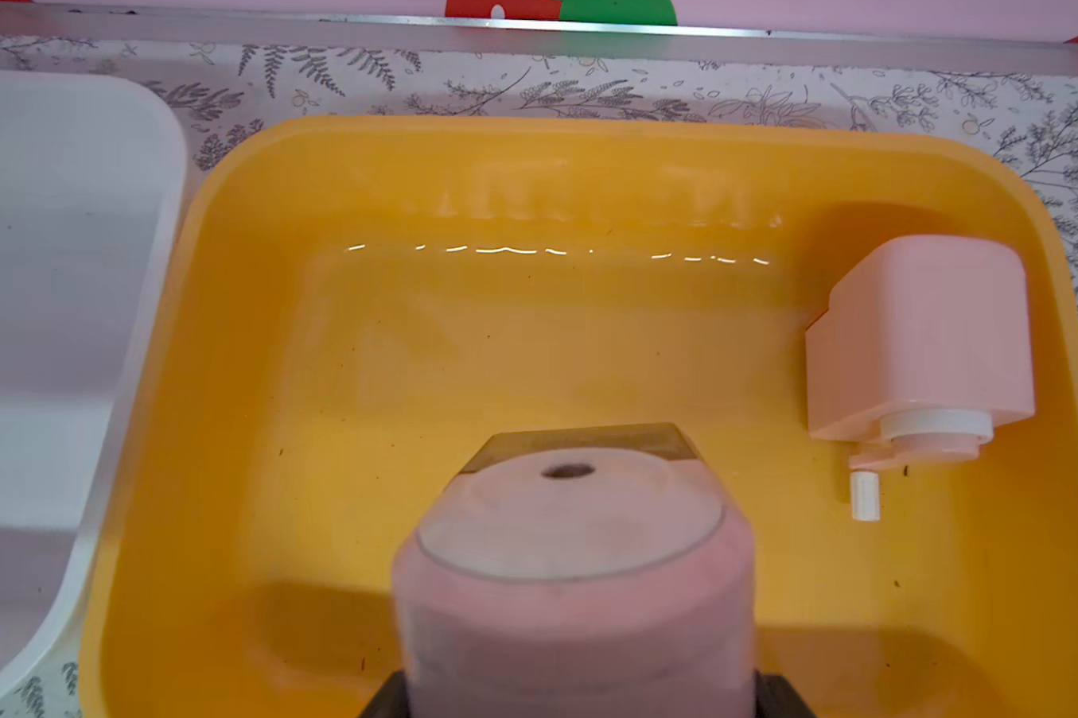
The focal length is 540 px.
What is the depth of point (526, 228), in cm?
28.1
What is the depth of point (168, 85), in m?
0.329
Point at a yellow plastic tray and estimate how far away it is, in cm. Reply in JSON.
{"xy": [434, 284], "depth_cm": 28.9}
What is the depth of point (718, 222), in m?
0.267
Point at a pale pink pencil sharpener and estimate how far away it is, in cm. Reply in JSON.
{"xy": [922, 333], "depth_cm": 19.2}
